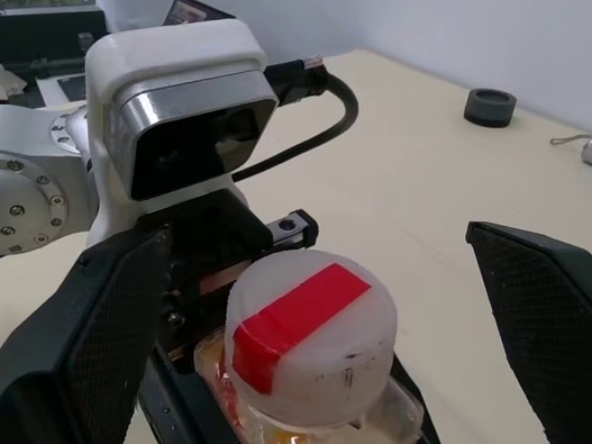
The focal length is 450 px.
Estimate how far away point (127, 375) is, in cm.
7.4
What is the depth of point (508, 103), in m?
0.607
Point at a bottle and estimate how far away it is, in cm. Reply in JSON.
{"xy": [297, 368], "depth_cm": 9.3}
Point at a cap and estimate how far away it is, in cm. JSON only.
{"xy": [309, 337], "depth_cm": 9.7}
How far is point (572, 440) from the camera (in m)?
0.068
